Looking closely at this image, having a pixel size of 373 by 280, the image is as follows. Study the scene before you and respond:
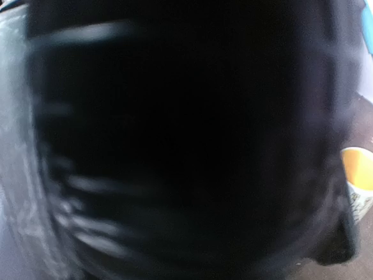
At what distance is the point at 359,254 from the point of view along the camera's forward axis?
236 mm

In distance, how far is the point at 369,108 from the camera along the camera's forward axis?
0.521 m

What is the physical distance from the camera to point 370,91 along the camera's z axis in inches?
21.20

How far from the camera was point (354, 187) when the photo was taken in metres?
0.215

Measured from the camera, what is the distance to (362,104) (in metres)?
0.540

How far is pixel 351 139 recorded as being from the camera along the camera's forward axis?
43.5 cm

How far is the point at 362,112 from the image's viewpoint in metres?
0.510

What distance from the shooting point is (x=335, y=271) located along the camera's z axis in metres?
0.232

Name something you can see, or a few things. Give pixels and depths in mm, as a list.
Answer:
- yellow-lined cup (363, 180): 263 mm
